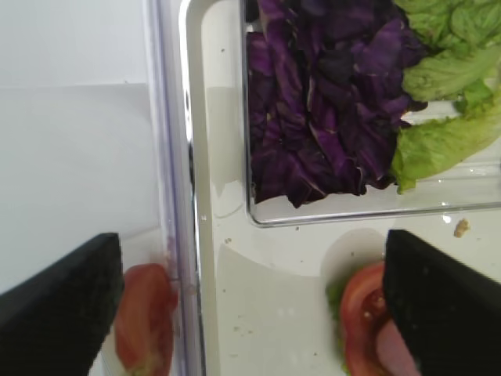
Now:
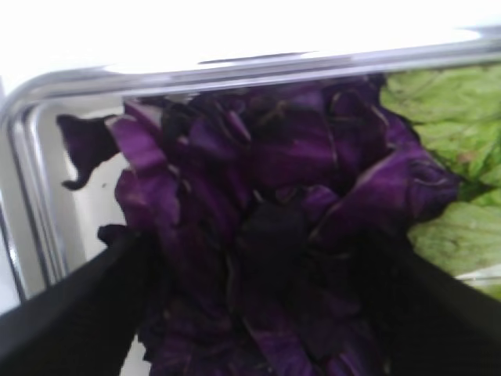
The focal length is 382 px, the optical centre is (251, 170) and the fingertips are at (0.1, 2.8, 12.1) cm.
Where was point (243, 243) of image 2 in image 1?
[321, 67]
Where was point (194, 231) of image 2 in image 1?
[293, 62]
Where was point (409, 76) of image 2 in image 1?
out of view
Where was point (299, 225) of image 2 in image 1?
[348, 61]
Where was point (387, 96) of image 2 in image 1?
out of view
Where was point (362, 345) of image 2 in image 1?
[374, 144]
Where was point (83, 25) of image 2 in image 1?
out of view
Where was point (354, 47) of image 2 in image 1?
out of view
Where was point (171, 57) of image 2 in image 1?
out of view
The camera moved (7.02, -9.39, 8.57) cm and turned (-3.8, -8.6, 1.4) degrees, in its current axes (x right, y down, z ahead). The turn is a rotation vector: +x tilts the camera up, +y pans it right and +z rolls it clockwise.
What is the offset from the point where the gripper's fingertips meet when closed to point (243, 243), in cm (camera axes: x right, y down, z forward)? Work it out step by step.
In image 1: (321, 67)
Lens distortion: small
Without the rotation = (321, 67) rotated by (3.8, 8.6, -1.4) degrees = (382, 32)
Parallax in y = 32 - 243 = -211 px
Pixels from centre = 32 - 170 = -138 px
Depth = (focal length * move down - pixels from centre * move ahead) / parallax = (382 * (-9.39) - (-138) * 8.57) / (-211) = (-3586.98 - (-1182.66)) / (-211) = -2404.32 / (-211) = 11.4 cm
Right of the camera = (x - centre x) * depth / focal length = (243 - 251) * 11.4 / 382 = -0.2 cm
Down from the camera = (y - centre y) * depth / focal length = (243 - 170) * 11.4 / 382 = 2.2 cm
From the fingertips = (right, down, depth) - fingertips = (-0.2, 2.2, 11.4) - (0.1, 2.8, 12.1) = (-0.3, -0.6, -0.7) cm
Is that point where the fingertips would close? yes
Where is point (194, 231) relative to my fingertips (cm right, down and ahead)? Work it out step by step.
In image 1: (293, 62)
Lens distortion: small
Without the rotation = (293, 62) rotated by (3.8, 8.6, -1.4) degrees = (351, 29)
Parallax in y = 29 - 231 = -202 px
Pixels from centre = 29 - 170 = -141 px
Depth = (focal length * move down - pixels from centre * move ahead) / parallax = (382 * (-9.39) - (-141) * 8.57) / (-202) = (-3586.98 - (-1208.37)) / (-202) = -2378.61 / (-202) = 11.8 cm
Right of the camera = (x - centre x) * depth / focal length = (194 - 251) * 11.8 / 382 = -1.8 cm
Down from the camera = (y - centre y) * depth / focal length = (231 - 170) * 11.8 / 382 = 1.9 cm
From the fingertips = (right, down, depth) - fingertips = (-1.8, 1.9, 11.8) - (0.1, 2.8, 12.1) = (-1.9, -0.9, -0.3) cm
Is that point where the fingertips would close? yes
